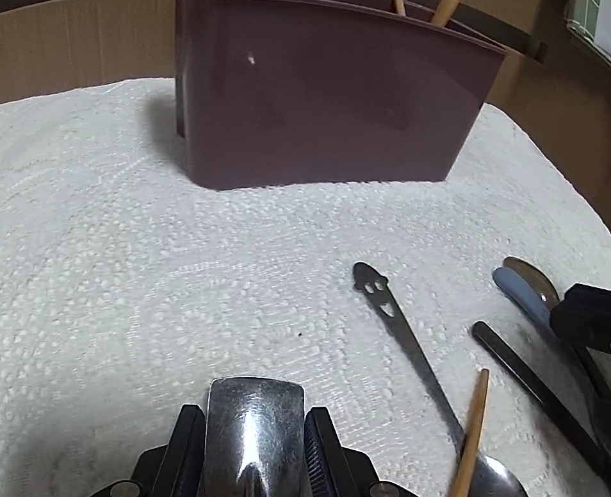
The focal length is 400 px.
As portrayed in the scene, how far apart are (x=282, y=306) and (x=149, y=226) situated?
7.5 centimetres

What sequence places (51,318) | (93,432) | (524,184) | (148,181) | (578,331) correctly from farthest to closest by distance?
(524,184), (148,181), (578,331), (51,318), (93,432)

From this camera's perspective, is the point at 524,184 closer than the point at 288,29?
No

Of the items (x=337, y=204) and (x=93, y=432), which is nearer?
(x=93, y=432)

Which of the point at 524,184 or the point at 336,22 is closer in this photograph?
the point at 336,22

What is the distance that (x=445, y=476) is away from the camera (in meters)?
0.122

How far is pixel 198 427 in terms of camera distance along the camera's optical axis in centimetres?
10.2

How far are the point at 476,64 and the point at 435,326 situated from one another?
0.151 m

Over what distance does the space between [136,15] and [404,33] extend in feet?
0.703

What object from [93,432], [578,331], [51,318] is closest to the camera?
[93,432]

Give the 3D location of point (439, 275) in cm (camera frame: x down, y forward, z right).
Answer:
(1.2, 19.6, 6.9)

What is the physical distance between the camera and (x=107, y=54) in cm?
26.9

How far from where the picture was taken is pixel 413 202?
0.777 feet

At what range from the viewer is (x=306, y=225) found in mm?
199

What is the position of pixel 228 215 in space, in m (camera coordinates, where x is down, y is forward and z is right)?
(-0.017, 0.192, -0.037)

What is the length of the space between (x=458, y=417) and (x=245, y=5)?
0.186m

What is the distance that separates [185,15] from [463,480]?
21.6 centimetres

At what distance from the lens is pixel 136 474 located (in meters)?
0.076

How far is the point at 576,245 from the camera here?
263 mm

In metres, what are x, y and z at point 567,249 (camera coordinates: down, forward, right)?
(-0.008, 0.253, 0.200)

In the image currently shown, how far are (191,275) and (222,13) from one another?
0.369 feet

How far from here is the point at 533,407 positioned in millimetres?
152

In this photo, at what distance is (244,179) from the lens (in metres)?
0.207
